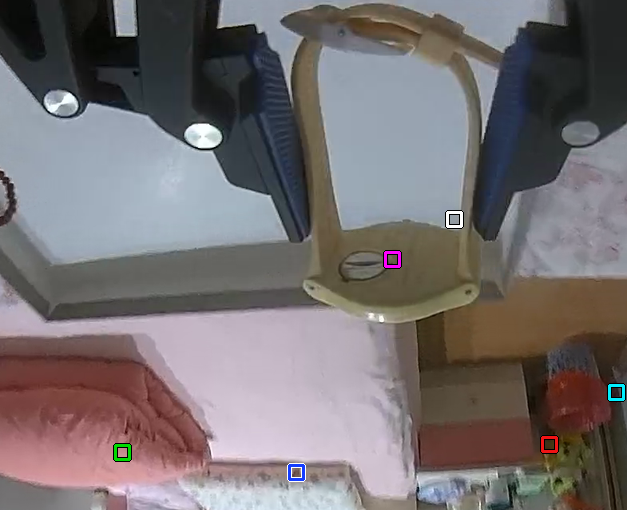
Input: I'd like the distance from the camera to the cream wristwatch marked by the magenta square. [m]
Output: 0.12 m
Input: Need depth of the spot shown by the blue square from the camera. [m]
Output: 1.54 m
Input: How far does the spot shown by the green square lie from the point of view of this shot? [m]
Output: 1.03 m
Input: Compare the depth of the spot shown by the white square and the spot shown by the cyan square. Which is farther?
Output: the spot shown by the cyan square
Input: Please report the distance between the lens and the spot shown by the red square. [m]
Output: 1.65 m
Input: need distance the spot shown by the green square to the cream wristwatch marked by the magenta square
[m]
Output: 1.11 m
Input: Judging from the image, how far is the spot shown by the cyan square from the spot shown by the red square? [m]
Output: 0.39 m
